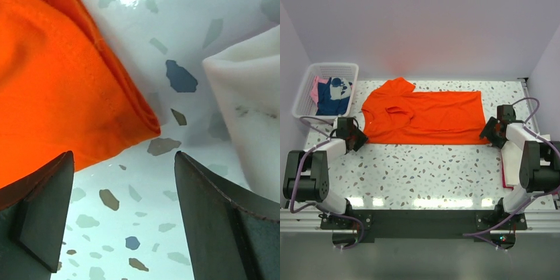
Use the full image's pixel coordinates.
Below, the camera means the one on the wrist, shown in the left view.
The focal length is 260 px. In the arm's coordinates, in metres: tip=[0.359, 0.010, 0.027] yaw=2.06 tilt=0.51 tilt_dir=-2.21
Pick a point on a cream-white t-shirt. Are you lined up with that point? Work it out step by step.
Cream-white t-shirt: pixel (268, 95)
Going straight down, the gripper lands at: (129, 145)
Gap right in the picture ≈ 0.059 m
Gap up in the picture ≈ 0.050 m
Picture right, in the arm's axes = (cos(yaw), sin(yaw)) = (cos(2.06), sin(2.06)) = (-0.470, 0.883)
Picture up, in the arm's axes = (-sin(yaw), cos(yaw)) = (-0.883, -0.470)
Move = gap right * picture right + gap up * picture up = 0.059 * (-0.470, 0.883) + 0.050 * (-0.883, -0.470) = (-0.072, 0.029) m
Target = tip + move = (0.359, 0.010) + (-0.072, 0.029) = (0.287, 0.039) m
Length of the move = sqrt((-0.072)^2 + 0.029^2) = 0.078 m
Lined up (within 0.02 m)? 0.078 >= 0.02, so no
